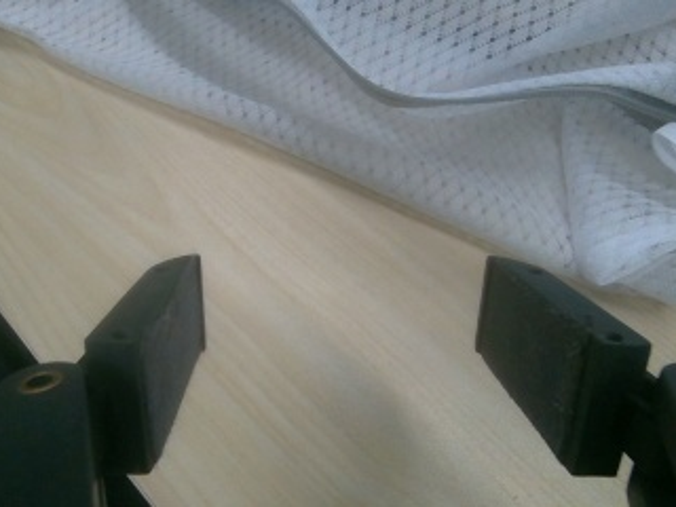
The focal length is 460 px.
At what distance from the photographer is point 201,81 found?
0.20 meters

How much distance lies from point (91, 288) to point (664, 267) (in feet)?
0.64

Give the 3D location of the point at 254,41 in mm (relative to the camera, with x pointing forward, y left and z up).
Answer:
(201, 37, 95)

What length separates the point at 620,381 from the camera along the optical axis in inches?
2.83

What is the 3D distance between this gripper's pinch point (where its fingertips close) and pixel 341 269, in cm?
5.3

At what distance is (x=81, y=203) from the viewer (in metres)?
0.17

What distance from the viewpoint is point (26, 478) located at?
47 millimetres

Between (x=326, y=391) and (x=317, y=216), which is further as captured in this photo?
(x=317, y=216)

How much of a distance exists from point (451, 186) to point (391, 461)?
0.10 meters

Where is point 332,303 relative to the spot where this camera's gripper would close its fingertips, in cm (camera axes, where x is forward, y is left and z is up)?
(4.7, 0.1, -1.1)

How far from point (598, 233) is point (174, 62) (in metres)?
0.19

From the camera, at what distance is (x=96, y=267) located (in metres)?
0.16

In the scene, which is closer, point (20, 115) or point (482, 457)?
point (482, 457)

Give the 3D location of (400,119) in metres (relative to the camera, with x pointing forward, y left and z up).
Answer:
(0.190, -0.025, 0.055)

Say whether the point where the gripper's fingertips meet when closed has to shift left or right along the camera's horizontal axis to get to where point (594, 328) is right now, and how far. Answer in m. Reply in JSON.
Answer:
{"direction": "right", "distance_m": 0.040}

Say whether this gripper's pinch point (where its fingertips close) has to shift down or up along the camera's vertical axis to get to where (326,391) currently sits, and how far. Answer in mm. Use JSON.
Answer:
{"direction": "down", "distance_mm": 37}

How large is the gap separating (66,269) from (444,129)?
154mm

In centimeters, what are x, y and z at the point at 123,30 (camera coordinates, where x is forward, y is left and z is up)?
(21.0, 10.2, 10.7)

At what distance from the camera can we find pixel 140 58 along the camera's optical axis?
20.2cm

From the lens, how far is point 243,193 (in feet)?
0.58

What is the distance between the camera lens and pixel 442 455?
0.14m

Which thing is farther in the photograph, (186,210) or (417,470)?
(186,210)

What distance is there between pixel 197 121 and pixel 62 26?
0.09 m

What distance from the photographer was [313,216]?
6.88 inches

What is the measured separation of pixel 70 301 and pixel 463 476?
0.14 meters
